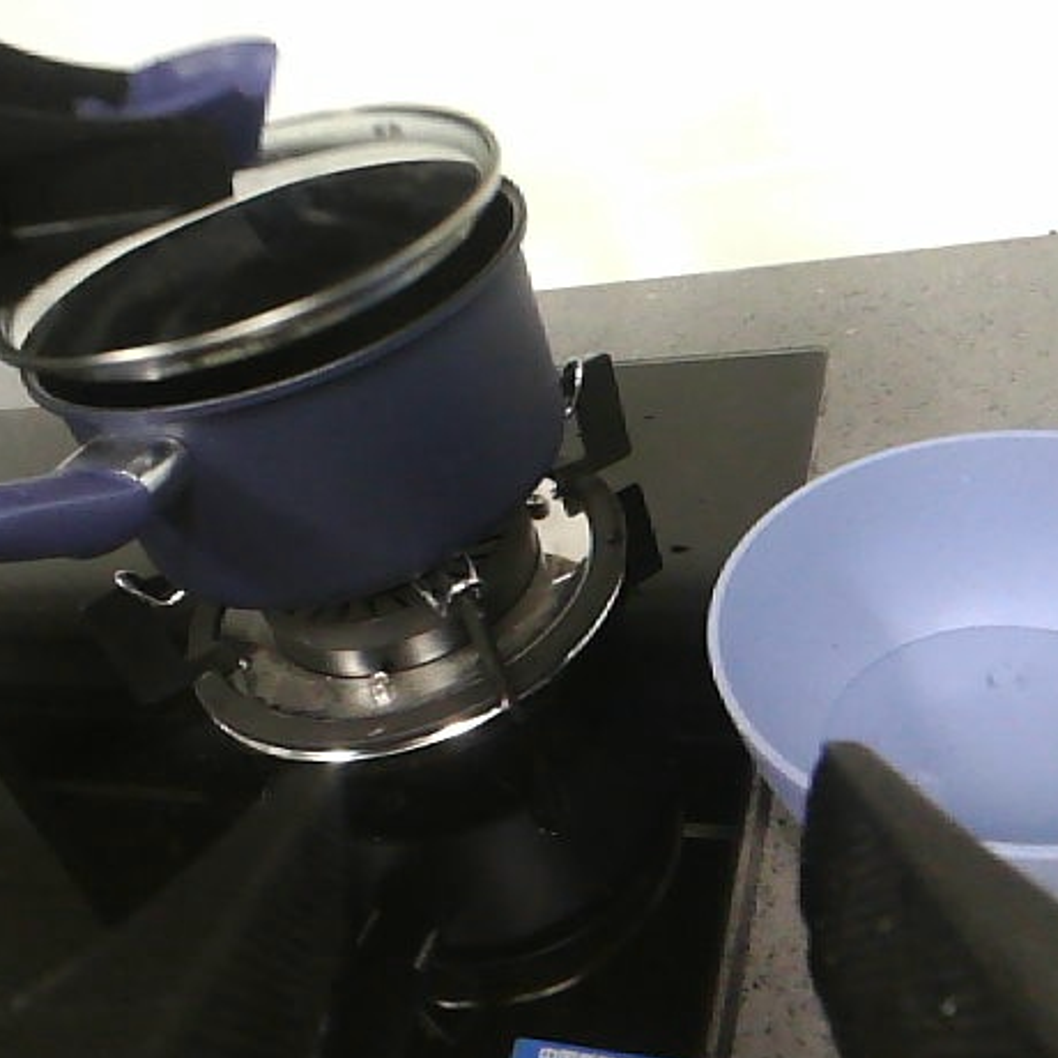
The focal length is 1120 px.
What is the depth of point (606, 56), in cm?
56.5
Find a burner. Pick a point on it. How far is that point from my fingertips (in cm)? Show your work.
Where the fingertips would meet: pixel (585, 833), depth ~ 11.7 cm
Burner: pixel (394, 672), depth ~ 40.2 cm
Forward = object depth - fingertip depth = 40.2 - 11.7 = 28.5 cm
Right of the fingertips ~ -6.7 cm
Down from the fingertips ~ 2.0 cm
Straight-line distance = sqrt(forward**2 + right**2 + down**2) = sqrt(28.5**2 + (-6.7)**2 + 2.0**2) = 29.3 cm
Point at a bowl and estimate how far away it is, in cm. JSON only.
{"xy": [1054, 622], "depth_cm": 34.5}
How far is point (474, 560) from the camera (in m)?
0.399
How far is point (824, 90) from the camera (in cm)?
55.7
